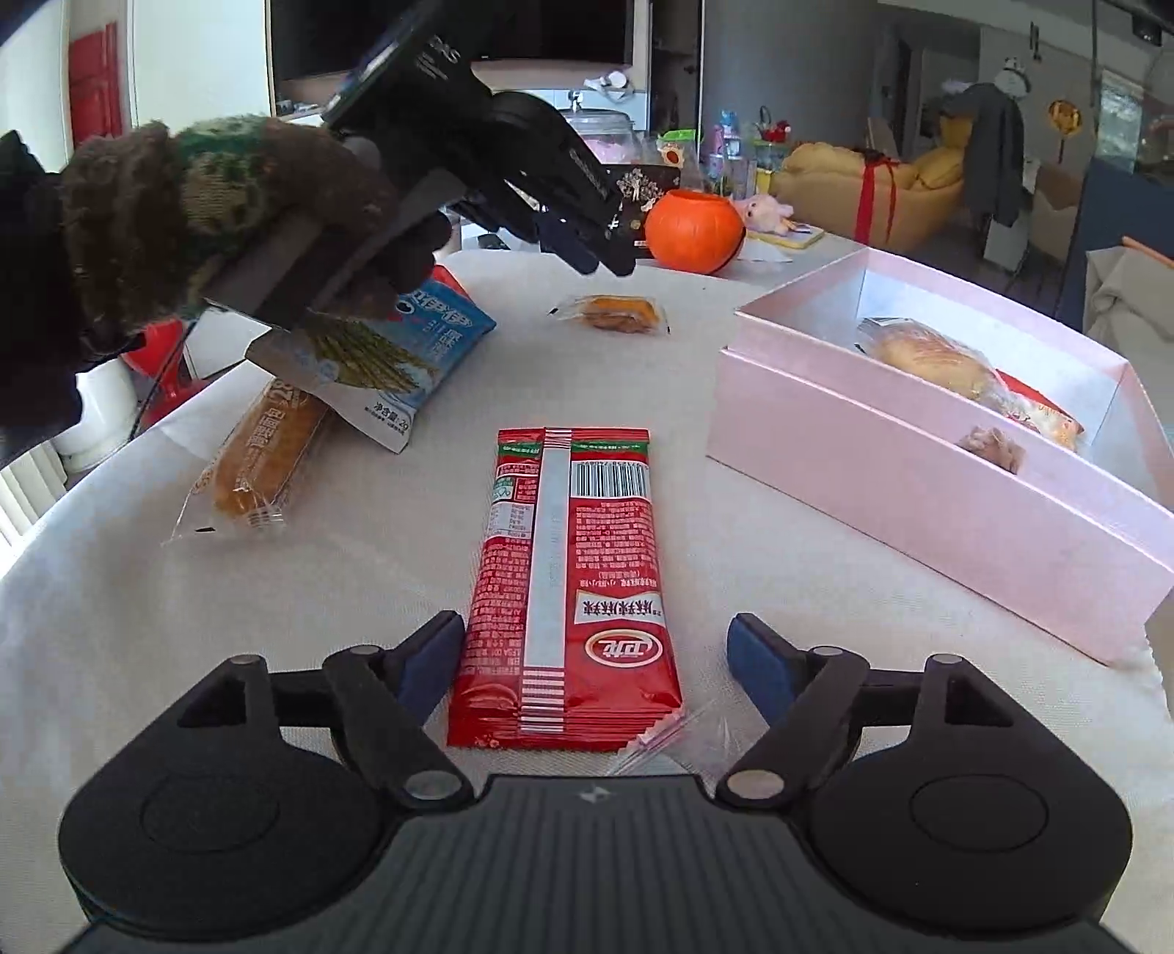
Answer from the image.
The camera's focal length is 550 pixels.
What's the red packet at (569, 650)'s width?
5.7 centimeters
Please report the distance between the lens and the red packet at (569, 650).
14.9 centimeters
